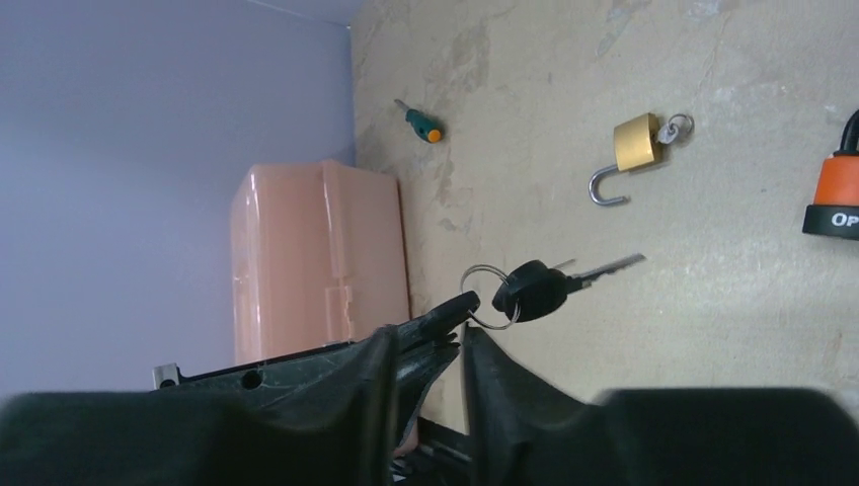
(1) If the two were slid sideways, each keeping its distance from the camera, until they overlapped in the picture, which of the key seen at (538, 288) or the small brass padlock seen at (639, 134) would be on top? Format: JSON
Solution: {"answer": "the key"}
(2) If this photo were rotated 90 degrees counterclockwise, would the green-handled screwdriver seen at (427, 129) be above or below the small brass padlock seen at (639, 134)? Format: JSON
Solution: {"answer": "below"}
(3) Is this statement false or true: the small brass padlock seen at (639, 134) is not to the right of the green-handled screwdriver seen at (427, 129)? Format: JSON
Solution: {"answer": "false"}
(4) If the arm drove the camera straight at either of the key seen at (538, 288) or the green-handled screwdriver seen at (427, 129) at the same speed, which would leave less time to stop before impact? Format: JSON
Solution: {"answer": "the key"}
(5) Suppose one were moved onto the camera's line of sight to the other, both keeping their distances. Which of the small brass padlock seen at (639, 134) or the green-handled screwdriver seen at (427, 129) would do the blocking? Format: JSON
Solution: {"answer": "the small brass padlock"}
